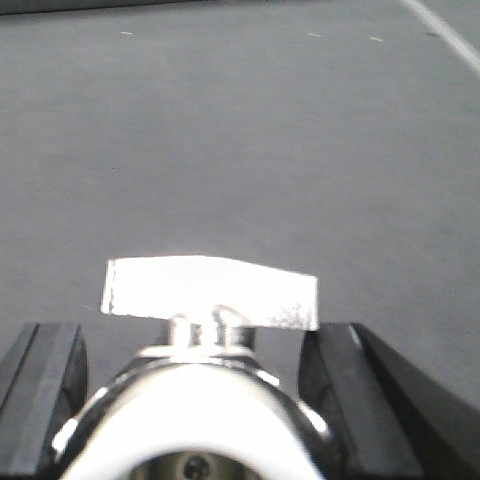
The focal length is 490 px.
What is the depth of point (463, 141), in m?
0.596
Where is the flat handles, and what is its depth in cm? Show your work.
Pixel: (208, 290)
Edge pixels: (104, 283), (317, 296)
Apparent size = √((317 − 104)² + (296 − 283)²) = 213 px
Actual size ≈ 4.9 cm
Distance from the camera = focal length × actual size / apparent size = 490 × 4.9 / 213 = 11.3 cm
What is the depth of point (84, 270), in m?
0.473
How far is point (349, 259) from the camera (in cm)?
46.3
